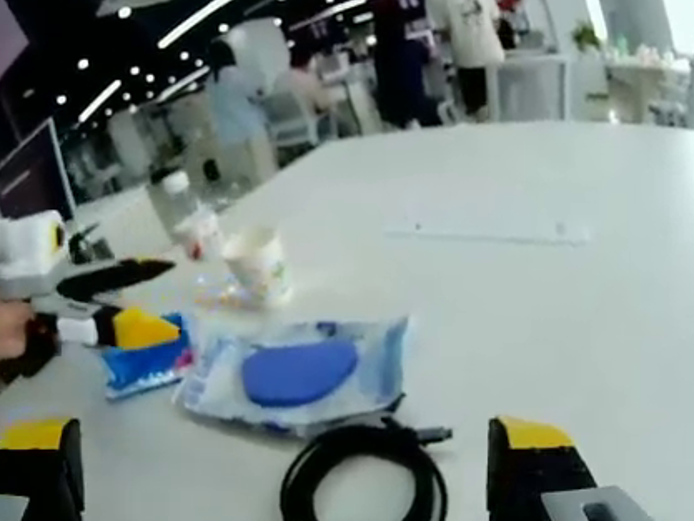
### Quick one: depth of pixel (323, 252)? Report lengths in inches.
19.5 in or so.

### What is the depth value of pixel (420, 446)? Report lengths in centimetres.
The depth is 20.7 cm.

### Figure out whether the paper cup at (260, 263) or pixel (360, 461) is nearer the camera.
Pixel (360, 461) is nearer.

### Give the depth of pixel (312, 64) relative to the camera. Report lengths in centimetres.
Approximately 292.4 cm.

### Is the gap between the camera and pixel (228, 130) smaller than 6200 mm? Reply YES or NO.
YES.

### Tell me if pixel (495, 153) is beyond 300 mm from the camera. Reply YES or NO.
YES.

